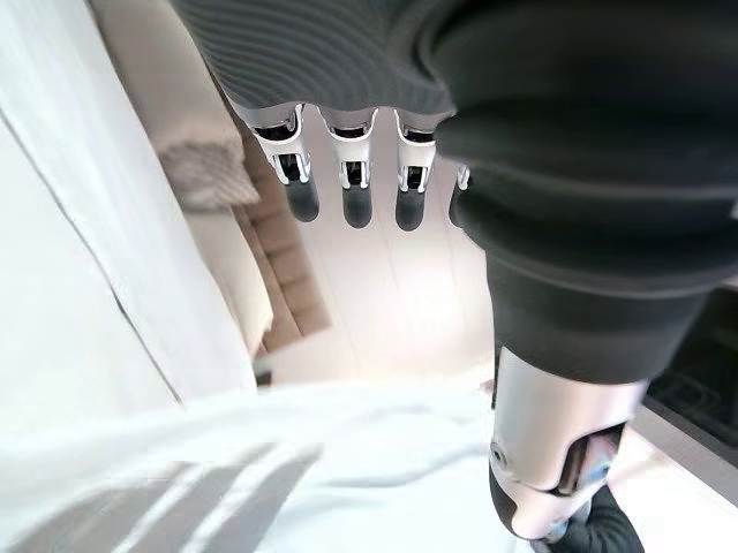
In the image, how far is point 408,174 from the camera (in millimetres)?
168

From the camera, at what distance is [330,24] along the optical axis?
0.062 metres

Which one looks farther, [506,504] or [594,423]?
[506,504]

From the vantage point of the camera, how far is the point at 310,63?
2.86 inches

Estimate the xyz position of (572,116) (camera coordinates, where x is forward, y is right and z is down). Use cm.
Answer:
(4.7, 2.5, -2.4)

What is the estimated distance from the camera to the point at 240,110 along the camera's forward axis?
0.333 feet

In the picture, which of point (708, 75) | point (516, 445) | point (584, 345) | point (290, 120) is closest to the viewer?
point (708, 75)

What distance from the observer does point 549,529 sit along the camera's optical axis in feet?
0.314

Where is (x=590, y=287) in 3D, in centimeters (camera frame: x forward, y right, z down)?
(5.4, 3.2, -0.1)

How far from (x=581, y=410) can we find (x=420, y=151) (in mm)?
113

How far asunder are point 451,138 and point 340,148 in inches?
5.03

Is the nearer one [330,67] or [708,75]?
[708,75]

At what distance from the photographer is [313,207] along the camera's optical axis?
18.4 cm

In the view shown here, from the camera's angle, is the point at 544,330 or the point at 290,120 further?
the point at 290,120

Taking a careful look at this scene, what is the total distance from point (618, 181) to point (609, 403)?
44 millimetres

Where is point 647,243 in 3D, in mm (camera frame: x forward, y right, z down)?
(50, 38, -7)

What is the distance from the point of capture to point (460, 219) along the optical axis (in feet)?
0.229

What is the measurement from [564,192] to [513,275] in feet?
0.054

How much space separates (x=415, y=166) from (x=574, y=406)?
119 mm

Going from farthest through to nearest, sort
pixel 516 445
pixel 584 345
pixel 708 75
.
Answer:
pixel 516 445 > pixel 584 345 > pixel 708 75

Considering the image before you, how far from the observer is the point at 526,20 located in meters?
0.045

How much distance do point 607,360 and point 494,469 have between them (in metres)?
0.052

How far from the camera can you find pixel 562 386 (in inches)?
2.70
